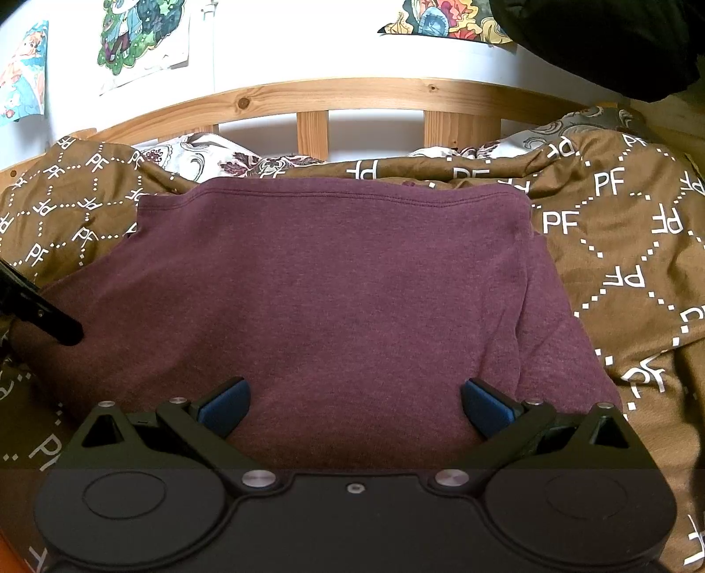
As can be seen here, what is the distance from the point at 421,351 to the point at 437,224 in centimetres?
10.2

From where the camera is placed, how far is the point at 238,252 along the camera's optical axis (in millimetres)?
251

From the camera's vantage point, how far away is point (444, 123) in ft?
1.43

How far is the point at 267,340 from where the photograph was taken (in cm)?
18.5

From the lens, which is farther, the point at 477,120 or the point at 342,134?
the point at 342,134

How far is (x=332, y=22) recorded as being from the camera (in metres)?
0.41

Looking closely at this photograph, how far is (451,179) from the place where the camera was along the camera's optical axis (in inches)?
11.37

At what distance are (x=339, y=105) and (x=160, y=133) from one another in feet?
1.08

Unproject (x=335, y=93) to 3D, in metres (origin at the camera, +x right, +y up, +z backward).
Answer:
(-0.034, 0.317, -0.423)

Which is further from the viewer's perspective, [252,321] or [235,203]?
[235,203]

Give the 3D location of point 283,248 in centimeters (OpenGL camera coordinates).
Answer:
(-5.7, 4.3, -24.9)

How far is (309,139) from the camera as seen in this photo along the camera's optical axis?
1.532 feet

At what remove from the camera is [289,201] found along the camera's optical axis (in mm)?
283

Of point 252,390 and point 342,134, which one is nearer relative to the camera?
point 252,390

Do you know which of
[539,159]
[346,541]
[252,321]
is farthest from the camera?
[539,159]

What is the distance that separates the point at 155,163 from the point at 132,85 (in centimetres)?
33.0

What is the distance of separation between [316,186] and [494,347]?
21.0cm

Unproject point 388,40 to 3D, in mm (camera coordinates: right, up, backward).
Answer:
(53, 445, -424)

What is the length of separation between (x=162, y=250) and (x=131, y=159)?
260 mm

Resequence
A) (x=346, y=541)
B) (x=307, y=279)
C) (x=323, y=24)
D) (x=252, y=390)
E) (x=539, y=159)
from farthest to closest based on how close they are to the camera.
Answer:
(x=323, y=24) > (x=539, y=159) > (x=307, y=279) > (x=252, y=390) > (x=346, y=541)

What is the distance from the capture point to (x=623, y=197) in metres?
0.20

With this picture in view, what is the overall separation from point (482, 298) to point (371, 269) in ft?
0.25

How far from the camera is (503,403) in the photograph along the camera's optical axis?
100 mm
